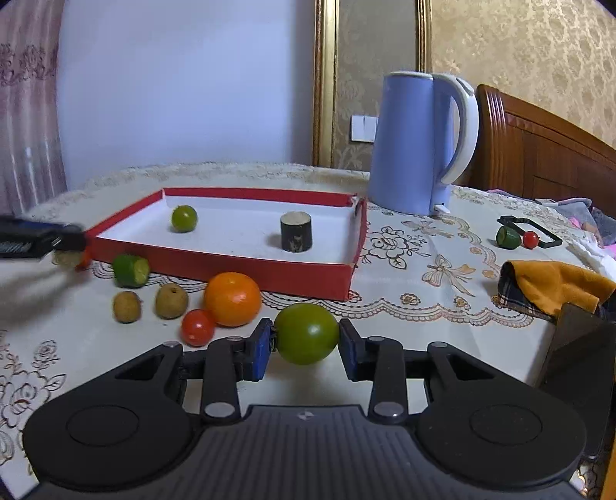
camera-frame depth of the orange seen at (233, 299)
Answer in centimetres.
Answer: about 19.8 cm
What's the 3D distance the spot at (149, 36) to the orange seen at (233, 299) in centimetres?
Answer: about 123.2 cm
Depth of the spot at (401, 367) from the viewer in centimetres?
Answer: about 7.5 cm
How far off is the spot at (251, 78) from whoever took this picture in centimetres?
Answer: about 90.4 cm
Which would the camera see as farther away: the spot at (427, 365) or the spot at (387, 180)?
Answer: the spot at (387, 180)
